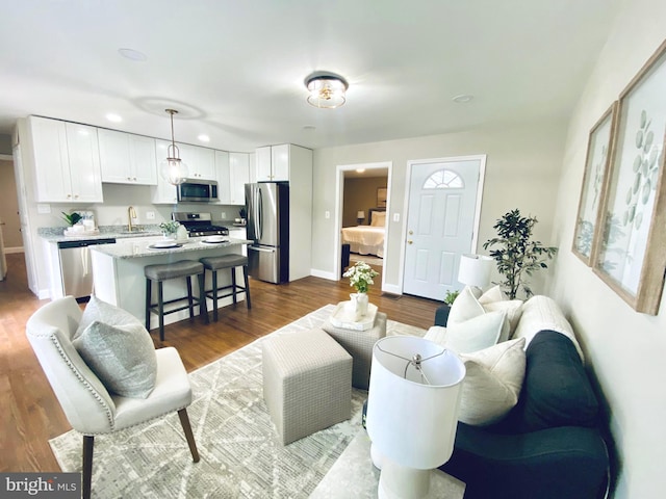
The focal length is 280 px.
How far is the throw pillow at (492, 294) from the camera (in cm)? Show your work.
Opposite edges: (478, 301), (503, 292)
Actual span ~ 20.1 cm
Apparent span = sqrt((503 - 478)**2 + (301 - 292)**2) = 27 px
Depth = focal length * actual span / apparent span = 280 * 20.1 / 27 = 208.4 cm
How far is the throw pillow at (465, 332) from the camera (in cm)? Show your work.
Opposite edges: (425, 337), (506, 317)
Actual span ~ 44.4 cm
Apparent span = sqrt((506 - 425)**2 + (337 - 317)**2) = 83 px
Depth = focal length * actual span / apparent span = 280 * 44.4 / 83 = 149.8 cm
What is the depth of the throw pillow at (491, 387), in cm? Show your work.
Opposite edges: (491, 346), (491, 422)
Actual span ~ 27.7 cm
Apparent span = 422 - 346 = 76 px
Depth = focal length * actual span / apparent span = 280 * 27.7 / 76 = 102.1 cm
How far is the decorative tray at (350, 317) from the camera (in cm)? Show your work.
Opposite edges: (329, 316), (374, 321)
Actual span ~ 35.4 cm
Apparent span = sqrt((374 - 329)**2 + (321 - 316)**2) = 45 px
Depth = focal length * actual span / apparent span = 280 * 35.4 / 45 = 220.3 cm
